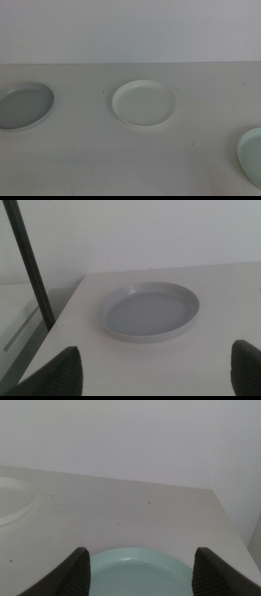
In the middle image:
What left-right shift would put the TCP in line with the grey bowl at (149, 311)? 6 millimeters left
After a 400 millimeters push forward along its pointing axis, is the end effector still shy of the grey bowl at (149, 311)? no
